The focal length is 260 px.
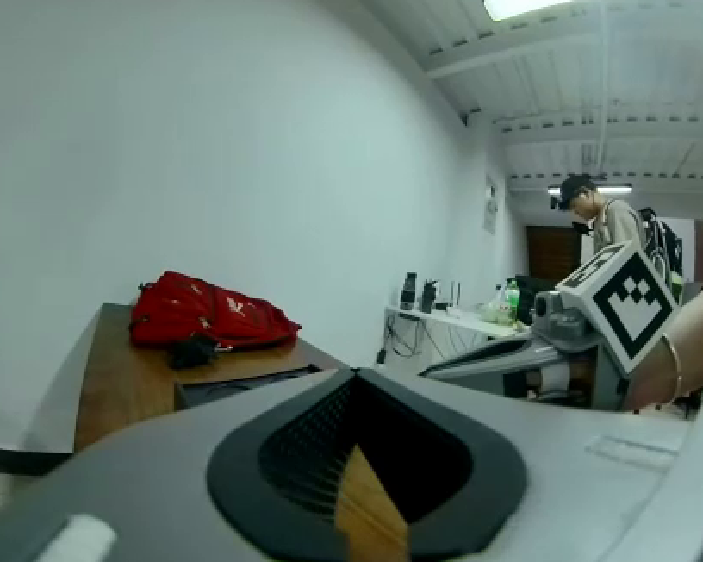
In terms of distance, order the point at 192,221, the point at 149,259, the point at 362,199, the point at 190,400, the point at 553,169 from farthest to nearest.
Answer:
the point at 553,169 → the point at 362,199 → the point at 192,221 → the point at 149,259 → the point at 190,400

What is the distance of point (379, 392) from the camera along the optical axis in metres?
0.096

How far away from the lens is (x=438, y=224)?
2.128m

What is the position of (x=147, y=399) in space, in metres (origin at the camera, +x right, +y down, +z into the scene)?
(-0.331, 0.204, 0.350)

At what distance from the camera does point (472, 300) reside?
93.81 inches

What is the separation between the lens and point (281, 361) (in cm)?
65.3

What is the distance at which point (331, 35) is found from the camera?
1.041 m

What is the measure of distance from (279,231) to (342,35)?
1.199 m

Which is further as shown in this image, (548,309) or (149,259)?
(149,259)

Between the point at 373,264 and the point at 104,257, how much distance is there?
130.1 cm

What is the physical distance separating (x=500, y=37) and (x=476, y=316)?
6.878ft

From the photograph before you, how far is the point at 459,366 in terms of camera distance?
0.644 feet

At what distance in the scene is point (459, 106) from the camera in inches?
89.82

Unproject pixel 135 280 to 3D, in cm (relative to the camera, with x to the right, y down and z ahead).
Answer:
(-71.8, 1.5, 72.0)

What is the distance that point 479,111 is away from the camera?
2.335 m

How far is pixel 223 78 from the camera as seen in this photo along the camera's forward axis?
2.480 feet

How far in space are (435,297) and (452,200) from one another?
1130 mm

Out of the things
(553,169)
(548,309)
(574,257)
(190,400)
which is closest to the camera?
(548,309)

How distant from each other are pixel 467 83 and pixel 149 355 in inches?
116.72

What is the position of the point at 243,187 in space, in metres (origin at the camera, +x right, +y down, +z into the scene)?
(-0.423, -0.362, 0.927)

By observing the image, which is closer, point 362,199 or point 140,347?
point 140,347

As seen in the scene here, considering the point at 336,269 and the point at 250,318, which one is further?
the point at 336,269

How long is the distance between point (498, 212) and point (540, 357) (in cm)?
314.3
